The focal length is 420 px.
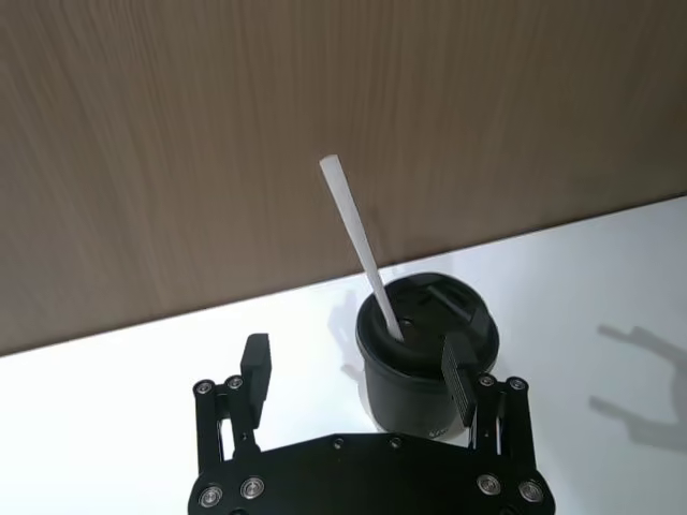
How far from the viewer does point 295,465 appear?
12.6 centimetres

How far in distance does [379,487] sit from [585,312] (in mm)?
370

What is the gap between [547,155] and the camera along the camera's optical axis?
453 millimetres

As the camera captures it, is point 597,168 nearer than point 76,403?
No

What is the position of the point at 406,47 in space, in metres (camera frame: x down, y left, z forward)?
(-0.164, -0.049, 0.325)

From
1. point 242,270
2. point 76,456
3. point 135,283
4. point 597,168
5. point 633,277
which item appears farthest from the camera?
point 597,168

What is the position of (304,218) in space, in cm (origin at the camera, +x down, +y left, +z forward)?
(-3.7, 3.5, 38.5)

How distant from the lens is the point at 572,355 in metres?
0.368

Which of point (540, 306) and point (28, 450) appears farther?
point (540, 306)

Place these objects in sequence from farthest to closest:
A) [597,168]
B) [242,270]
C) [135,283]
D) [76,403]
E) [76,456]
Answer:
[597,168] > [242,270] > [135,283] > [76,403] > [76,456]

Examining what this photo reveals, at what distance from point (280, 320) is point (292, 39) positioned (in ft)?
0.777

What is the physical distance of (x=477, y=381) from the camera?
15.5 cm

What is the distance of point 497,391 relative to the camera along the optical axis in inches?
5.96

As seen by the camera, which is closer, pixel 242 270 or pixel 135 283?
pixel 135 283

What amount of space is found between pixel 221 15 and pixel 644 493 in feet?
1.374

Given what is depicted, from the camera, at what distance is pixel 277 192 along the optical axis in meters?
0.359

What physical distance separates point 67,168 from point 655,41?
1.750 feet

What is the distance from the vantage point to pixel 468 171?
424mm

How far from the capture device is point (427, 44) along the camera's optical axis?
0.329m

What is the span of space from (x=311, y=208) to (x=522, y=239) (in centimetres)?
26.8

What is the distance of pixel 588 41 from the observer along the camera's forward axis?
0.382 m

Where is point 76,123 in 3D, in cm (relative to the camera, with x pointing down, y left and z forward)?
(-8.8, 17.3, 27.2)

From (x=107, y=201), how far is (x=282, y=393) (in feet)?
0.645
